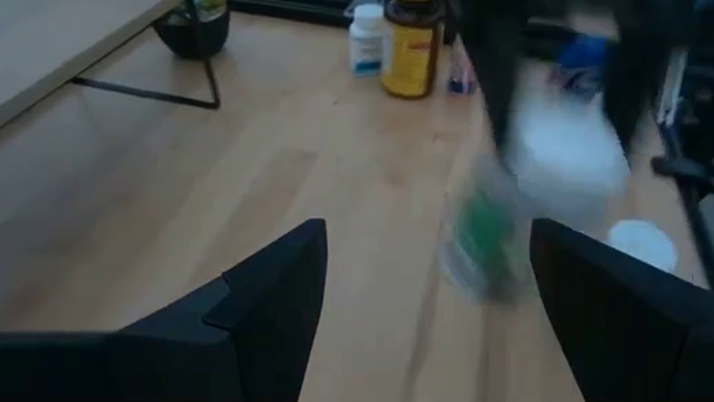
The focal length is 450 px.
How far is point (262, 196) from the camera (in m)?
0.427
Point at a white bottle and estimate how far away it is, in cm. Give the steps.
Pixel: (366, 28)
Edges: (367, 4), (367, 76)
Apparent span = 76 - 4 = 72 px
Actual span ~ 8.9 cm
Depth = focal length * actual span / apparent span = 450 * 8.9 / 72 = 55.6 cm
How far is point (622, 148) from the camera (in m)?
0.213
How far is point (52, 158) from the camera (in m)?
0.453
